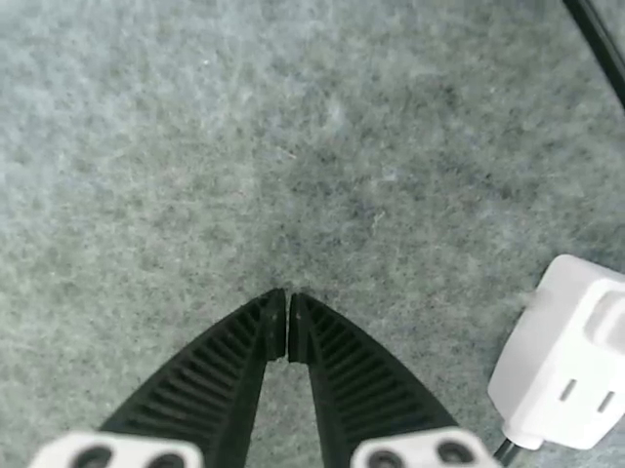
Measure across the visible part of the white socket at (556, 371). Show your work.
True span ~ 5.1 cm
Endpoints: (556, 257), (556, 443)
Apparent span = 443 - 257 = 186 px
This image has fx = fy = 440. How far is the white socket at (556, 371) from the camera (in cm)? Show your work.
Depth = focal length * true span / apparent span = 440 * 5.1 / 186 = 12.1 cm
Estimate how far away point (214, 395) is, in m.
0.09
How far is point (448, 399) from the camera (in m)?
0.14
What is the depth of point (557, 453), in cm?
14.8
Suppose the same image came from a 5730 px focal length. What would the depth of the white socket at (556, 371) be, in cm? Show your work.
Depth = focal length * true span / apparent span = 5730 * 5.1 / 186 = 157.1 cm
